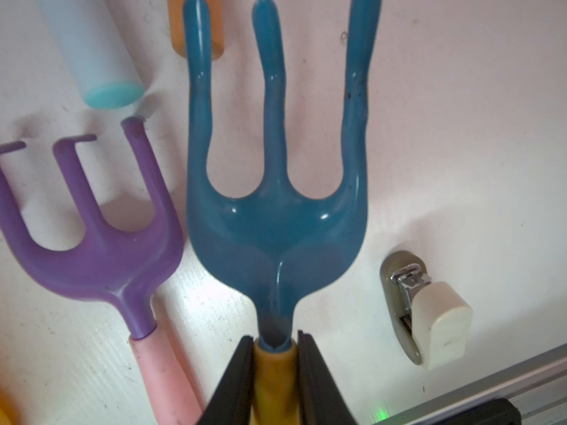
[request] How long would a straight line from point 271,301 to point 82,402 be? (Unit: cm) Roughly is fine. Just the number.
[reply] 17
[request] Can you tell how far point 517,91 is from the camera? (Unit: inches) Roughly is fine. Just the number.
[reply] 6
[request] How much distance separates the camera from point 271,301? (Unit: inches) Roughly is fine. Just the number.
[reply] 3
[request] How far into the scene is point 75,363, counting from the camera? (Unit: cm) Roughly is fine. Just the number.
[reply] 15
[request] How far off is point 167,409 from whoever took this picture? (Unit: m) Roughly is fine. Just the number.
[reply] 0.14
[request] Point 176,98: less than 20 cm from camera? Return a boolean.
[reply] True
